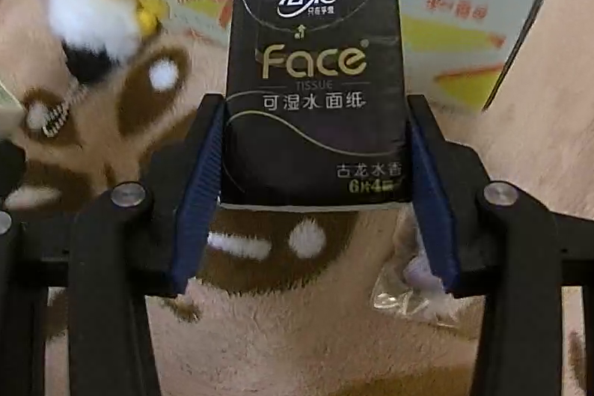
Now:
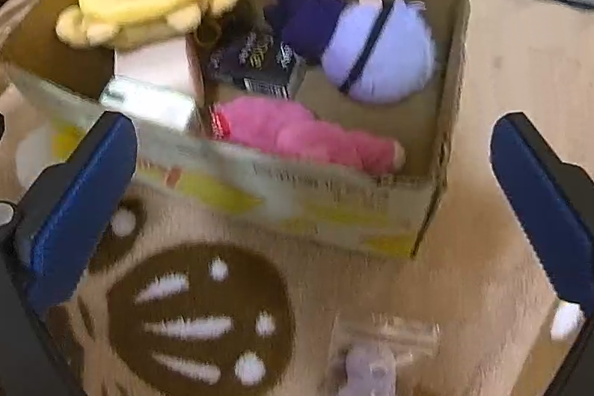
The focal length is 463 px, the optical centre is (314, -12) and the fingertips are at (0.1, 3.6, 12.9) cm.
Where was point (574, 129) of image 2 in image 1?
out of view
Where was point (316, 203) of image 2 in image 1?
[404, 12]
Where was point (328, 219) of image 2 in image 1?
[411, 41]
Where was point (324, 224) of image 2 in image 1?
[404, 49]
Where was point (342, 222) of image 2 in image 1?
[424, 46]
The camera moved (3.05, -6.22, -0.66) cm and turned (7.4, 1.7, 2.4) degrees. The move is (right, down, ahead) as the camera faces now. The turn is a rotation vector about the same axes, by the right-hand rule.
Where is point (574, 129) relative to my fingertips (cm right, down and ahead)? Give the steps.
Same point in image 1: out of view, so can't triangulate
Depth by eye: about 26.9 cm
Right of the camera: about 17.7 cm
Down from the camera: about 9.6 cm
Offset = (right, down, depth) - fingertips = (17.7, 9.6, 26.9) - (0.1, 3.6, 12.9) = (17.6, 6.0, 14.0) cm
Between the fingers? no
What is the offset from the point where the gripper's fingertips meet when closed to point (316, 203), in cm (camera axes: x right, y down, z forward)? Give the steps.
Same point in image 1: (404, 12)
Lens distortion: too large to triangulate
Depth by eye: about 18.4 cm
Right of the camera: about 0.1 cm
Down from the camera: about 9.3 cm
Offset = (right, down, depth) - fingertips = (0.1, 9.3, 18.4) - (0.1, 3.6, 12.9) = (0.0, 5.7, 5.5) cm
Between the fingers? no
